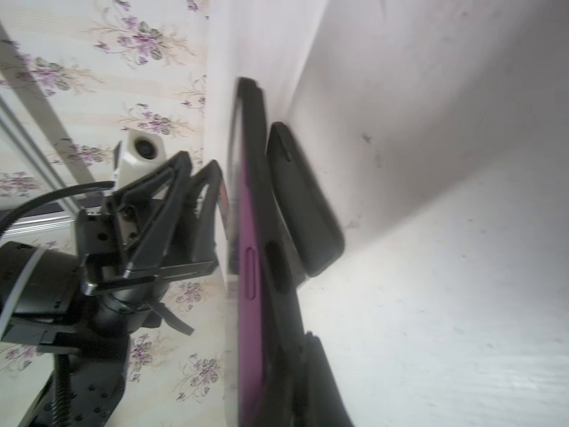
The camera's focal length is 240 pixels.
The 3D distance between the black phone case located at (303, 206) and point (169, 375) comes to 0.751 m.
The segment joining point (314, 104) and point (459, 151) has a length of 0.127 m.
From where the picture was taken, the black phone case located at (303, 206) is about 0.243 m away.
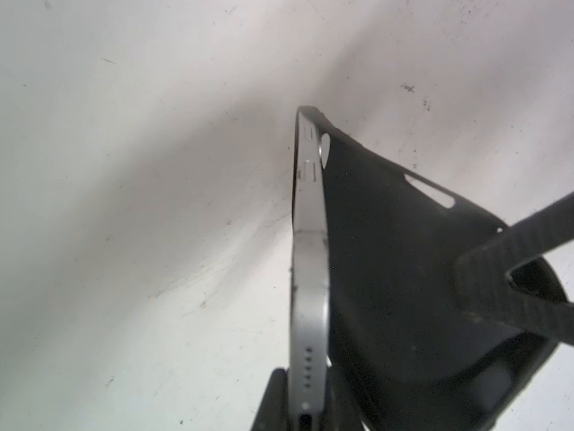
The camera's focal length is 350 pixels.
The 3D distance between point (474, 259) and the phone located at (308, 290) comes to 0.064 m.
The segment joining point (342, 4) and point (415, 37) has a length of 0.059 m.
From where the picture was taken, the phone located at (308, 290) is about 0.074 m away.
